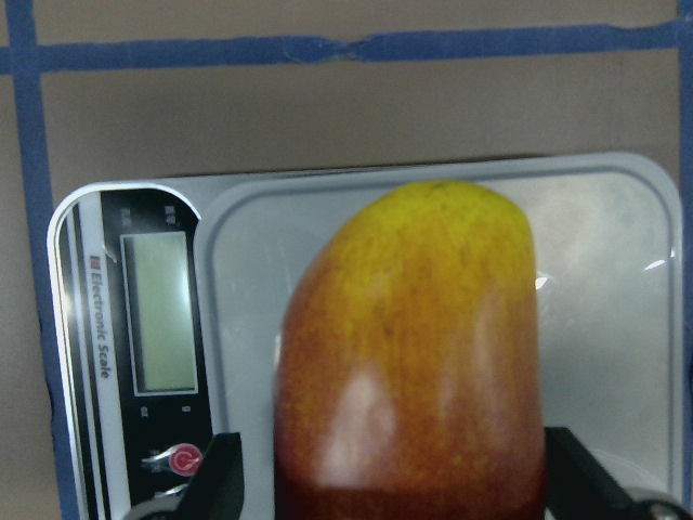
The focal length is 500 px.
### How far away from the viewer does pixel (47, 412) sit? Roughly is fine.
Somewhere near 19 cm.

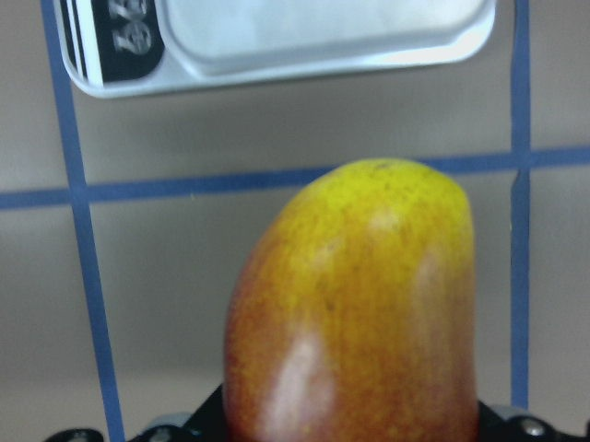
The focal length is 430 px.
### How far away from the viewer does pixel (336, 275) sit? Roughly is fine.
Somewhere near 13 cm.

